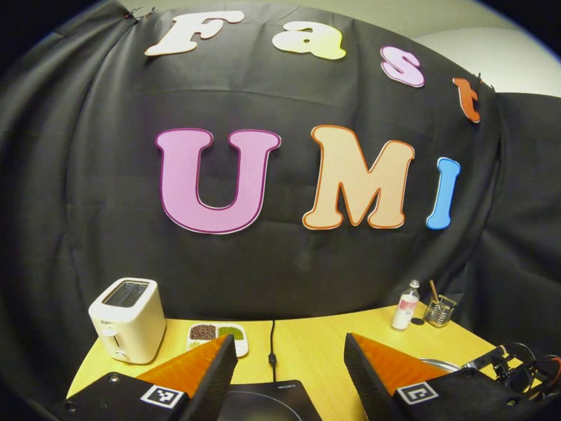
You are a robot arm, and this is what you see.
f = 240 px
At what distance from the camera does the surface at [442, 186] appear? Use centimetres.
Maybe 66.9 centimetres.

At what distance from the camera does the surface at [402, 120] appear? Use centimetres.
Maybe 61.0 centimetres.

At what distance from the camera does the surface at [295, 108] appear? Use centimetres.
Maybe 55.2 centimetres.

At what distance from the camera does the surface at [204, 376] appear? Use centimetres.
Maybe 7.7 centimetres.

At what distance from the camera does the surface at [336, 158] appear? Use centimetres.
Maybe 57.1 centimetres.

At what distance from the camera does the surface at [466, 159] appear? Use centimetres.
Maybe 68.8 centimetres.

